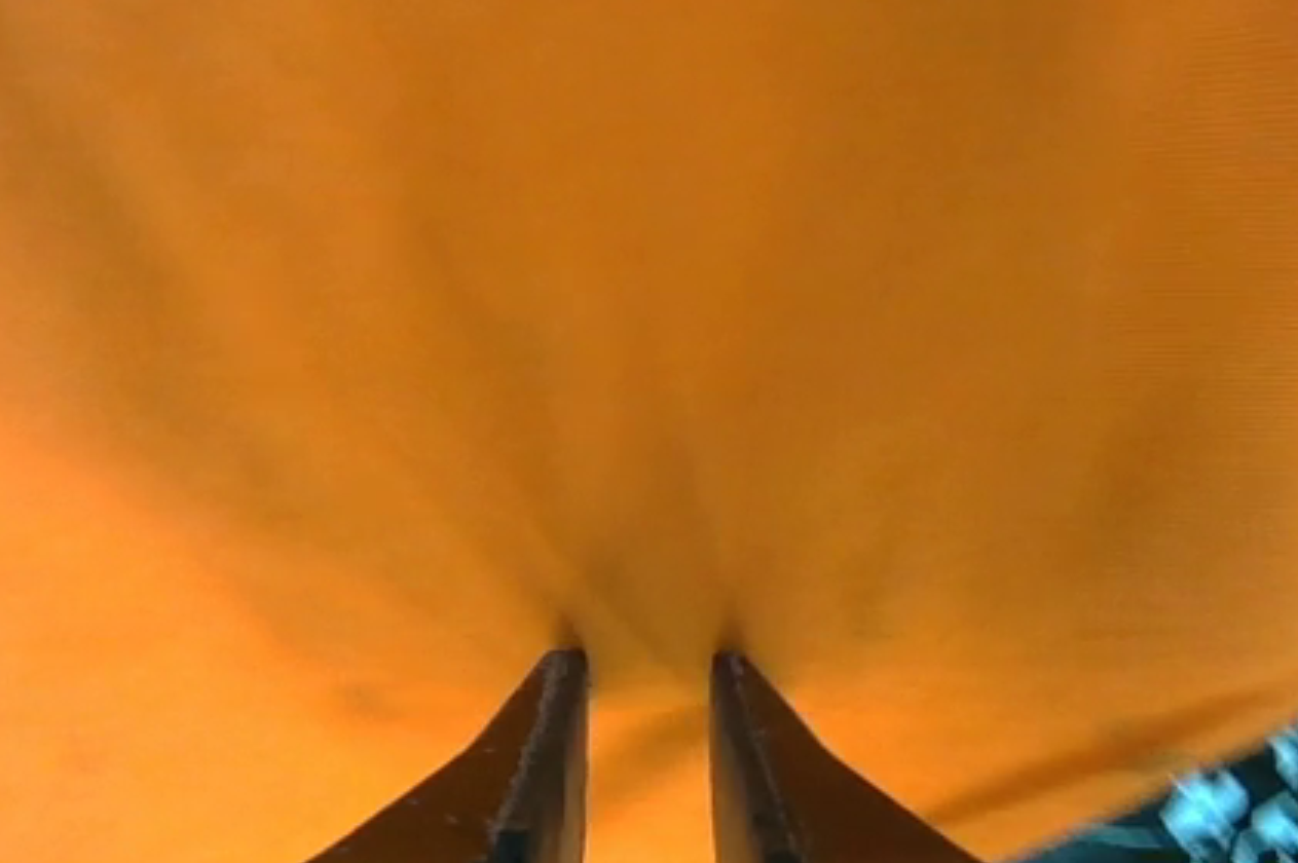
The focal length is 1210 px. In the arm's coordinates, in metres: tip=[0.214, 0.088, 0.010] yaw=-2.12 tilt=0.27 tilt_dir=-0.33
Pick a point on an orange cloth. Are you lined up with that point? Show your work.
Orange cloth: pixel (294, 245)
Where the gripper would land: (647, 672)
Error right in the picture ≈ -0.034 m
Error up in the picture ≈ 0.056 m
Picture right, in the arm's axes = (cos(yaw), sin(yaw)) = (cos(-2.12), sin(-2.12)) = (-0.522, -0.853)
Picture up, in the arm's axes = (-sin(yaw), cos(yaw)) = (0.853, -0.522)
Move = error right * picture right + error up * picture up = -0.034 * (-0.522, -0.853) + 0.056 * (0.853, -0.522) = (0.066, 0.000) m
Target = tip + move = (0.214, 0.088) + (0.066, 0.000) = (0.280, 0.088) m
Length of the move = sqrt(0.066^2 + 0.000^2) = 0.066 m
Lined up (within 0.02 m)? 0.066 >= 0.02, so no
